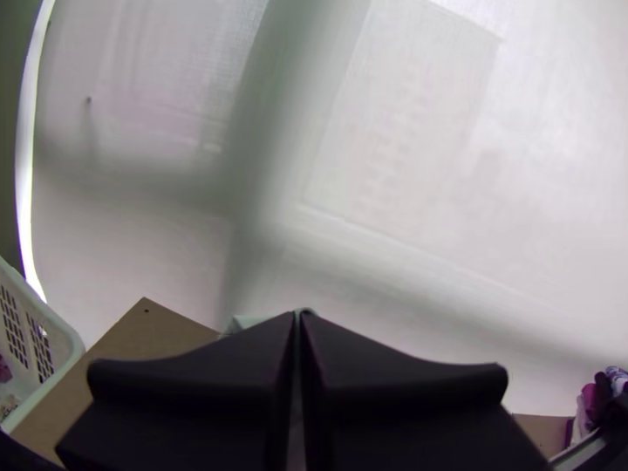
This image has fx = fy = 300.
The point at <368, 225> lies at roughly 16.0 inches from the camera.
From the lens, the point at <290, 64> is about 13.0 inches away.
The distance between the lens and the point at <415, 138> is 14.0 inches.
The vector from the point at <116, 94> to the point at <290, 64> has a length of 10.7 inches.
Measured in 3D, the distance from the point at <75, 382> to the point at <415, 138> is 20.6 inches.
